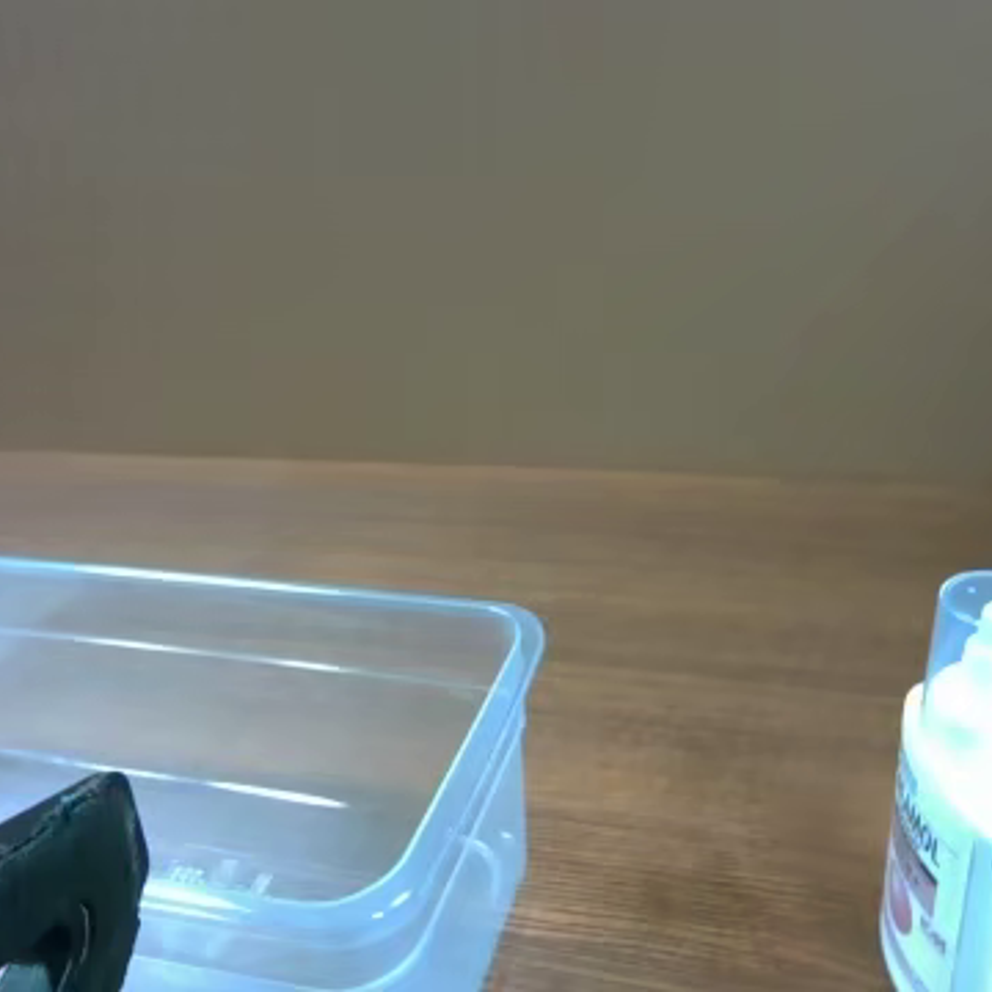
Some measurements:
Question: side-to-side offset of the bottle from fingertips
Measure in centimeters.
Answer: 9.5 right

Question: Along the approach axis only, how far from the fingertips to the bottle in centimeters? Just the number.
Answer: 11.1

